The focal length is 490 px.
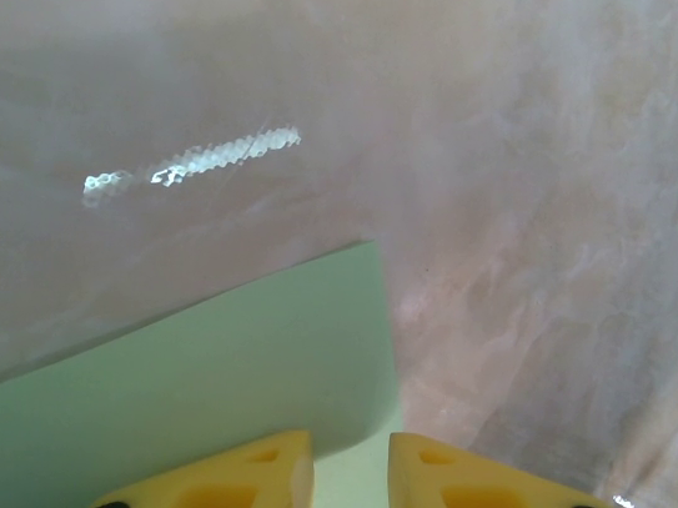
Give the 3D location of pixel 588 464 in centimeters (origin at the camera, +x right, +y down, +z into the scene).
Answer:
(9.0, 7.6, 17.1)

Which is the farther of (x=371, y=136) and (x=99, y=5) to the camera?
(x=371, y=136)

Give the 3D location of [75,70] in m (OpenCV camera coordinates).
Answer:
(-0.033, -0.023, 0.062)

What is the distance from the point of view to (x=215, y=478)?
7.0 centimetres

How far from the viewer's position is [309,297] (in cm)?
8.8

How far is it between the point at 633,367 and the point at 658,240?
0.048 meters

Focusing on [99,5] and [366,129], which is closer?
[99,5]

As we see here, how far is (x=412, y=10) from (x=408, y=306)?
57mm

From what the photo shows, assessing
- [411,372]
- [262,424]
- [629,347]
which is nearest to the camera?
[262,424]

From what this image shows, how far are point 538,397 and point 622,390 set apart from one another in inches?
2.29

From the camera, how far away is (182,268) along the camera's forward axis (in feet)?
0.243

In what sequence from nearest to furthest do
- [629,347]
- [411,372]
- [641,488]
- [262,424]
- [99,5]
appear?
[99,5] → [262,424] → [411,372] → [629,347] → [641,488]

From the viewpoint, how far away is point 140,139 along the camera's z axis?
0.068m

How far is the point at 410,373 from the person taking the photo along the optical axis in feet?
0.353

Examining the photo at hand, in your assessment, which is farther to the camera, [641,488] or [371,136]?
[641,488]

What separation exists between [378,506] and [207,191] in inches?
3.13

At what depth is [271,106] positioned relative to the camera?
7.9 cm

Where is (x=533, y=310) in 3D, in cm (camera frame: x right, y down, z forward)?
(5.3, 1.5, 13.3)

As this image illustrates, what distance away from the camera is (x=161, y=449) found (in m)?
0.076

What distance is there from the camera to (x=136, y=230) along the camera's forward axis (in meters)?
0.069

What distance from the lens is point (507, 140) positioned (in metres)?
0.115

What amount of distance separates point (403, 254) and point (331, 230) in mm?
19

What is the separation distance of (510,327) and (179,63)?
0.328 ft
